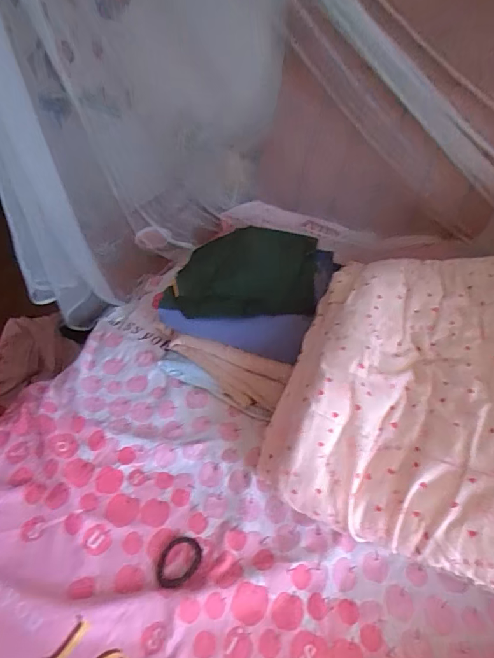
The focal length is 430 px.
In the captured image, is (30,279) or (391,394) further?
(30,279)

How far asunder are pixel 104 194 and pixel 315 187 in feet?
1.889

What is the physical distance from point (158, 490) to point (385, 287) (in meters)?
0.463

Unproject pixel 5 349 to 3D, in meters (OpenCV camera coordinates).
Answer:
(-0.887, 0.076, 1.569)

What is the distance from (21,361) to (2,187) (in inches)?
35.08

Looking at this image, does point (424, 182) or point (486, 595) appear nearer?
point (486, 595)

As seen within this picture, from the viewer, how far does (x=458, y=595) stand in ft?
1.793

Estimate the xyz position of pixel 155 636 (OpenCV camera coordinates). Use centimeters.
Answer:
(-10.9, 36.7, 51.1)

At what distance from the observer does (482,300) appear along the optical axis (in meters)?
0.592

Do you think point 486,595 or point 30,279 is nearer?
point 486,595

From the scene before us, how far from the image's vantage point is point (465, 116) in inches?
34.73

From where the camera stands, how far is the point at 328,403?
1.773 feet

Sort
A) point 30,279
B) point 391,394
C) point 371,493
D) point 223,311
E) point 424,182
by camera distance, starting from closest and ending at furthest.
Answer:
point 371,493, point 391,394, point 223,311, point 30,279, point 424,182

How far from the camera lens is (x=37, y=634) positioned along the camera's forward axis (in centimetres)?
51.1

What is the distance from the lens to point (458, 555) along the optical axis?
43.8cm

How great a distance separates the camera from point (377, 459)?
51.0cm

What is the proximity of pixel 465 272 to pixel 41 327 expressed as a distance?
4.787 ft

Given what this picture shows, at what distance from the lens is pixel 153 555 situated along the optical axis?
1.889 feet

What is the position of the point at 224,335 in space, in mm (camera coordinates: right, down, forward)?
(-40, 12, 755)

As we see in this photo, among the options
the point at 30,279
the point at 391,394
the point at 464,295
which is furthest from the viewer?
the point at 30,279

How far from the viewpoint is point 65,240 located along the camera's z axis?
0.879 metres

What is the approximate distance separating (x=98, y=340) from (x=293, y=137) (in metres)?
0.669

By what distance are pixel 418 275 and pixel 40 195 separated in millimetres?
706
